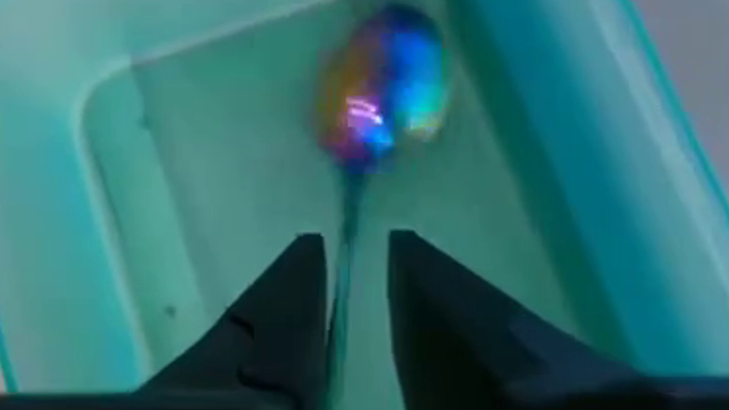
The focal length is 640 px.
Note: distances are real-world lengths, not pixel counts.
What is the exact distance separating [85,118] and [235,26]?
0.163 feet

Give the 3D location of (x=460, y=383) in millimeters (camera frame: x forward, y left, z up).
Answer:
(73, -10, -19)

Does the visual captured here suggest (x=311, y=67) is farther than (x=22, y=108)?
Yes

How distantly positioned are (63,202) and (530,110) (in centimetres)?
12.2

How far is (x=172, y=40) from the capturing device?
171 millimetres

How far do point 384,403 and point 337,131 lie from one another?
7.2 centimetres

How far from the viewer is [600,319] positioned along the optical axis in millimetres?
173

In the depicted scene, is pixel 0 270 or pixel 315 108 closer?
pixel 0 270

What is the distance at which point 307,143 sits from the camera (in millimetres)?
177

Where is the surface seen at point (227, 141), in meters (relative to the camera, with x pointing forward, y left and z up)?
(0.174, 0.038, 0.018)

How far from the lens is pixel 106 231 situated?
166mm

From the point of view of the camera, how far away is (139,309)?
0.165m

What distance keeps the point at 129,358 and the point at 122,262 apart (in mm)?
25

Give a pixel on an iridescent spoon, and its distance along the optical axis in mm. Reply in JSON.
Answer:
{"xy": [384, 94], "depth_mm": 166}

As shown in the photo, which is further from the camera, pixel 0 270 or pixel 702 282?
pixel 702 282

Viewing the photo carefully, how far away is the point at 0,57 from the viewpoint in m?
0.124

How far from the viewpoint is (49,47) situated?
14.1 cm

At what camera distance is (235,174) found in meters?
0.173
